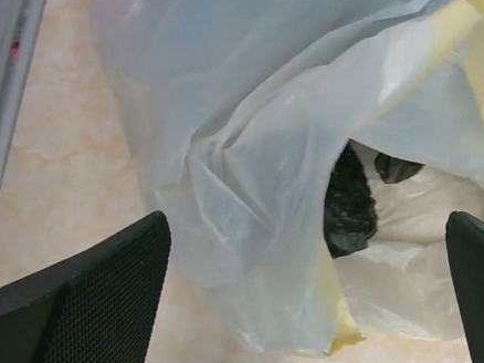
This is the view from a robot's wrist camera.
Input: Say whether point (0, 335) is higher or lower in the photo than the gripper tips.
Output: Lower
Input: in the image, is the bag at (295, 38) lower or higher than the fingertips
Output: Higher
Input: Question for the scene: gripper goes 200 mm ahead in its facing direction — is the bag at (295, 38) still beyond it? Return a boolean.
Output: False
